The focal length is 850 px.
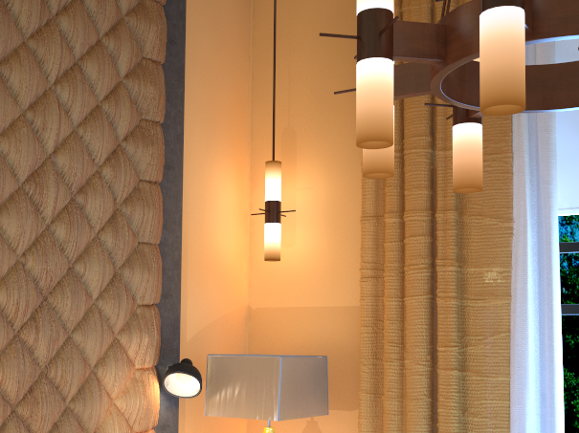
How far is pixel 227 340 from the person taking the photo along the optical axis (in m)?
4.59

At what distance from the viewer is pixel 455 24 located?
2091 millimetres

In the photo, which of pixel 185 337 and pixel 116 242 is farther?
pixel 185 337

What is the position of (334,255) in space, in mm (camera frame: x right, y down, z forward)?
(239, 212, 4575)

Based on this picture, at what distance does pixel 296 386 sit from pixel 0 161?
1.71 m

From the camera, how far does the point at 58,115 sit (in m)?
3.46

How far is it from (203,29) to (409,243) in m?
1.61

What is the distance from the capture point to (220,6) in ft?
15.7

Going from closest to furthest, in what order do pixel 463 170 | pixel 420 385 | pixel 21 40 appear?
pixel 463 170, pixel 21 40, pixel 420 385

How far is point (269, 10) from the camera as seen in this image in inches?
197

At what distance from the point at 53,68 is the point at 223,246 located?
4.97 feet

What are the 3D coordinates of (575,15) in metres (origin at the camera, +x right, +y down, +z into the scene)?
(0.61, -0.42, 1.92)

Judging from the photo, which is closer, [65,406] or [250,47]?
[65,406]

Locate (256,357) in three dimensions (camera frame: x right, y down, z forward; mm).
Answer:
(-155, 661, 3932)

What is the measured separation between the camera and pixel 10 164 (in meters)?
3.26

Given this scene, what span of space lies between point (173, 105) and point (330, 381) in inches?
65.0

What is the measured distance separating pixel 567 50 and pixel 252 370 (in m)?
2.19

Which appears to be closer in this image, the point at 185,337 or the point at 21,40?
the point at 21,40

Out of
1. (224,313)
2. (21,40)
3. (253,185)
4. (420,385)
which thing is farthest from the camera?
(253,185)

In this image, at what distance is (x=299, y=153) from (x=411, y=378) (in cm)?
144

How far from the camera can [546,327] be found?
390cm

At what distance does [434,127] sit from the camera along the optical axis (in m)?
4.24

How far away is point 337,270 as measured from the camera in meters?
4.55
